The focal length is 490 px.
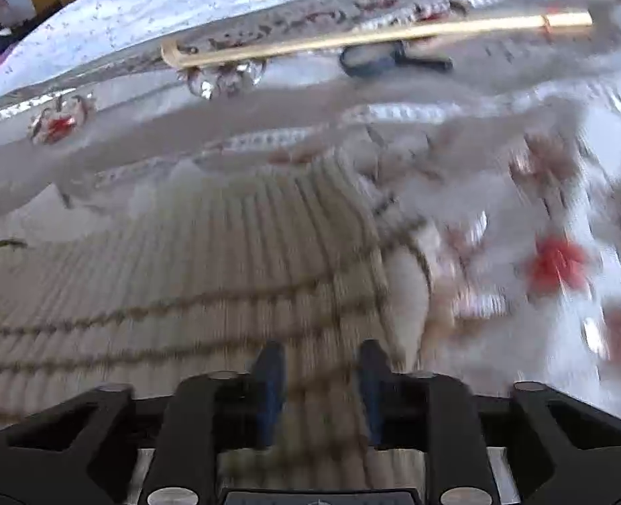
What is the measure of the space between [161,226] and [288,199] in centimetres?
7.9

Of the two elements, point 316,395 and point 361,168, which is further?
point 361,168

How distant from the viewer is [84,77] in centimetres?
57.8

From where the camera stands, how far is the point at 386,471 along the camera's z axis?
154mm

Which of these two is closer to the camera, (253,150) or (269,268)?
(269,268)

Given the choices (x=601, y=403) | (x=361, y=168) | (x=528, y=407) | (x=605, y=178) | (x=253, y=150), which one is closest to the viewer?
(x=528, y=407)

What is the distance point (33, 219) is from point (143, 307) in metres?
0.152

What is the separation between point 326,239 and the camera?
236 mm

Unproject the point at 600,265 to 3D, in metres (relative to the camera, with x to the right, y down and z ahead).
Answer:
(0.127, 0.007, 0.194)

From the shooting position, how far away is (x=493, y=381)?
17.9 cm

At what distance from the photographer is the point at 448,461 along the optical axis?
6.7 centimetres

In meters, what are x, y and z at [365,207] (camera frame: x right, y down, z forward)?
(0.027, -0.022, 0.246)

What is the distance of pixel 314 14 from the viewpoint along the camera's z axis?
1.840 feet

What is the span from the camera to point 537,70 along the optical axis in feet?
1.036

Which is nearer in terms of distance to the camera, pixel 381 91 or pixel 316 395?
pixel 316 395

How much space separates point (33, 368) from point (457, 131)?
275 millimetres

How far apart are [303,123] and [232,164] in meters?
0.071

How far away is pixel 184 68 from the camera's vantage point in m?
0.500

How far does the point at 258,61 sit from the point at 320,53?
2.49 inches

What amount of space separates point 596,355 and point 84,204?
324 millimetres

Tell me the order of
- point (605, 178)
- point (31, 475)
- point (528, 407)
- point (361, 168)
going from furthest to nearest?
point (361, 168)
point (605, 178)
point (528, 407)
point (31, 475)

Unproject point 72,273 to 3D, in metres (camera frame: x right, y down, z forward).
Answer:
(-0.141, 0.014, 0.275)

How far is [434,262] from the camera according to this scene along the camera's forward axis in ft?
0.739
